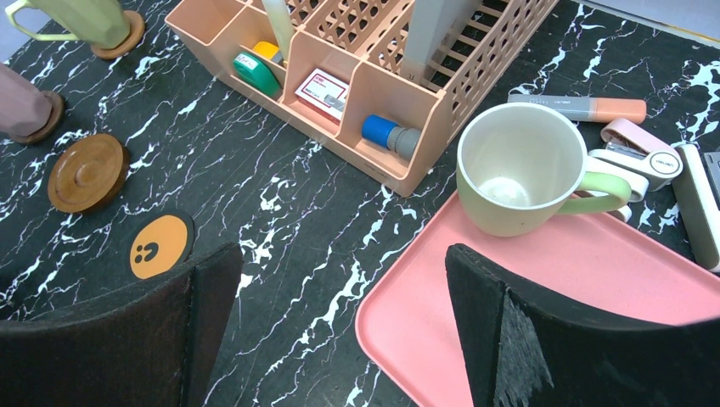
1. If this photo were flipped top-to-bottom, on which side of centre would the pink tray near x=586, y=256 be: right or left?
right
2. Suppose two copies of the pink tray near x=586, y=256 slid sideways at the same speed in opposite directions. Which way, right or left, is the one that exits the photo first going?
right
